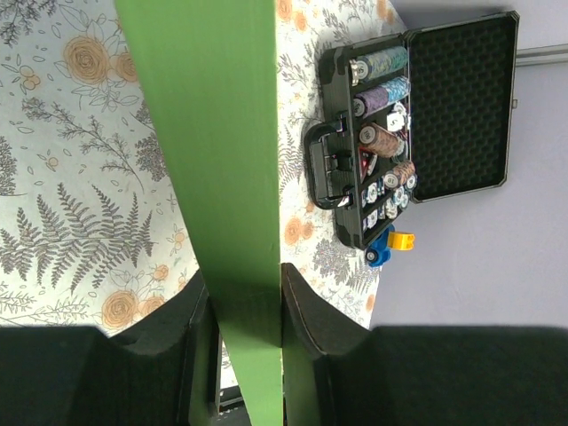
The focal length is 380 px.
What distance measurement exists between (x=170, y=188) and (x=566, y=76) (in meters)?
0.831

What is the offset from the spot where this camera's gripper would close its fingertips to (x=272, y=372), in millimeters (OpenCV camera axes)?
(8, 40, -5)

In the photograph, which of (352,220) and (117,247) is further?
(352,220)

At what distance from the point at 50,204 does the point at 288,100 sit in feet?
1.127

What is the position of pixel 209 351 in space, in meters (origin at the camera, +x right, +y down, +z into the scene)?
(-0.019, 0.035, 0.096)

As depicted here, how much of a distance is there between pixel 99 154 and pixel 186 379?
323mm

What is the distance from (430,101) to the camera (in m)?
0.741

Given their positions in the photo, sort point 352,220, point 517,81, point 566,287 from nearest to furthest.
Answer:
1. point 352,220
2. point 566,287
3. point 517,81

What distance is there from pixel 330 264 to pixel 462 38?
1.539 feet

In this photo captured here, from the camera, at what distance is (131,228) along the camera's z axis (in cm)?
37.5

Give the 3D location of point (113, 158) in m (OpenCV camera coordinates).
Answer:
(-0.161, -0.052, 0.349)

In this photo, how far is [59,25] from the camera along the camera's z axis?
0.297 m

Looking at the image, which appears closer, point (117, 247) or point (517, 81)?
point (117, 247)

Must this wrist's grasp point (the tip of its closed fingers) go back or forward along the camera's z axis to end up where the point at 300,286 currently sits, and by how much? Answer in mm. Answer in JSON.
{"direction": "back", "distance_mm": 38}

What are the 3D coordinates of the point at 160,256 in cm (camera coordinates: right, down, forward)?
(-13.5, 4.7, 40.7)

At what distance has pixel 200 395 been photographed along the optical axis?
0.265 feet

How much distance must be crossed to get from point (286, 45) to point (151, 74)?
502 mm

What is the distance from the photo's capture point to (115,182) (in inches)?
13.96

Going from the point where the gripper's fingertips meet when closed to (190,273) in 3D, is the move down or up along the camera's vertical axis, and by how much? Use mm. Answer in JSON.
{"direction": "down", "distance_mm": 51}

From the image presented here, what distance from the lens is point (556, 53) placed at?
2.625 feet

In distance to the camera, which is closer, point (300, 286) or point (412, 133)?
point (300, 286)

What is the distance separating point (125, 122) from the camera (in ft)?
1.161

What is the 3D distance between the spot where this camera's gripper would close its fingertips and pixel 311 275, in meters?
0.514

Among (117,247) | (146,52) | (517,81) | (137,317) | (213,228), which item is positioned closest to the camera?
(146,52)

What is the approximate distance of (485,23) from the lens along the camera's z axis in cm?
69.8

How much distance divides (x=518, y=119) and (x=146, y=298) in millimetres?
830

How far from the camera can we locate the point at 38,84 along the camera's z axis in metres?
0.291
